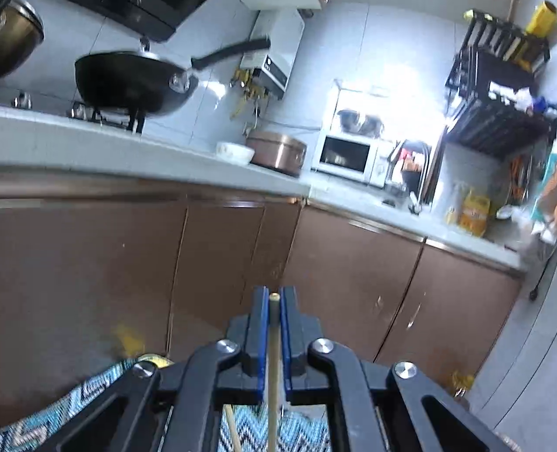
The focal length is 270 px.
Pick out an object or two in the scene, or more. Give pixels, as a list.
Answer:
- wooden chopstick (273, 388)

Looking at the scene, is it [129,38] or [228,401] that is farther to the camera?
[129,38]

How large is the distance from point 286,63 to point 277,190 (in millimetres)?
1045

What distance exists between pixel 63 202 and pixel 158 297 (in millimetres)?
241

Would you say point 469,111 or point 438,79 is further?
point 438,79

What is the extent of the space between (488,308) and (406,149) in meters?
0.893

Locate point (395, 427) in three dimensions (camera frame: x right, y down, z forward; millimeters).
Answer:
(31, 52, 51)

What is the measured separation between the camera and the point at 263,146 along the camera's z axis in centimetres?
129.1

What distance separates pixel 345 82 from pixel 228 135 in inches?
30.30

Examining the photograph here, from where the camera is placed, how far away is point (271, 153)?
128.6 cm

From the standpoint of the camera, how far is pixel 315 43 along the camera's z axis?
4.740ft

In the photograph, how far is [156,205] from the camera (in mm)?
344

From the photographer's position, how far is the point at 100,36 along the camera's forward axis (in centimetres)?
53.7

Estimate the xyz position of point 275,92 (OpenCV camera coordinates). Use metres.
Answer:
(-0.016, -0.748, 1.374)

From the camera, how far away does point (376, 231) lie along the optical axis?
877 mm

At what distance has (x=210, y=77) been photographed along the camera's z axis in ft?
3.547

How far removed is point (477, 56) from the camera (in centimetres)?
72.3

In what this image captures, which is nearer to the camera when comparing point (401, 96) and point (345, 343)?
point (345, 343)
